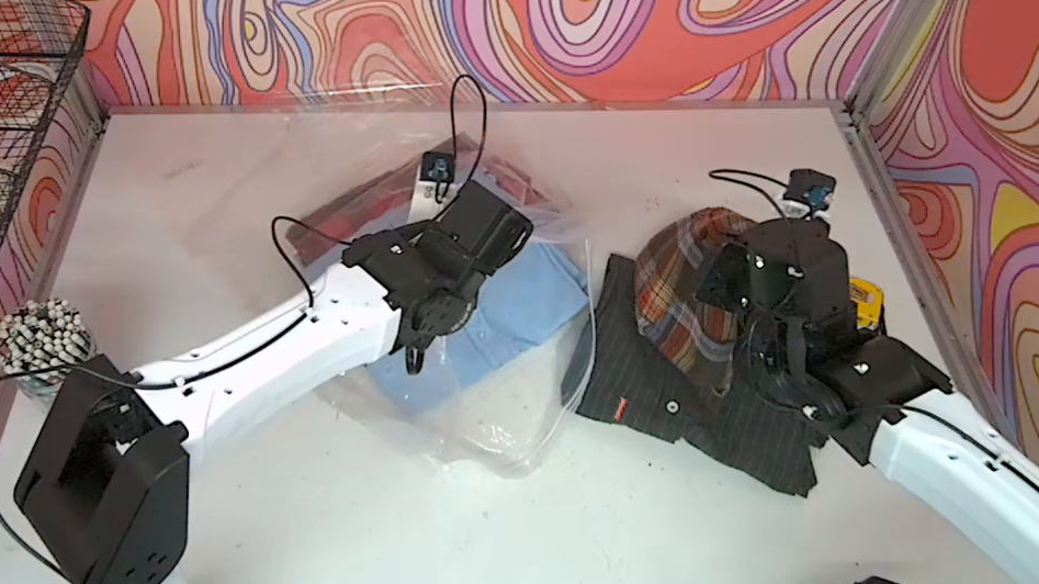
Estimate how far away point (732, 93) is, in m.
1.27
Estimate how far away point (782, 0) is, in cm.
114.2
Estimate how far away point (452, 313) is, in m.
0.62
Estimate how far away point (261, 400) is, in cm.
49.4
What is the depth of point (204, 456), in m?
0.46
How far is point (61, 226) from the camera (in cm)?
115.2
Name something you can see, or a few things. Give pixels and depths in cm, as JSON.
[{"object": "bundle of white sticks", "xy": [36, 336], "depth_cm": 77.4}]
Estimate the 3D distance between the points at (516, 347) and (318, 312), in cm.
46.1
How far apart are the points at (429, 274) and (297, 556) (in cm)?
47.9
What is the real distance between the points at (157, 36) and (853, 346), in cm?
97.3
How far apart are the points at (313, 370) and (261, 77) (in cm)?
78.1
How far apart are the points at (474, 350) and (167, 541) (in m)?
0.52
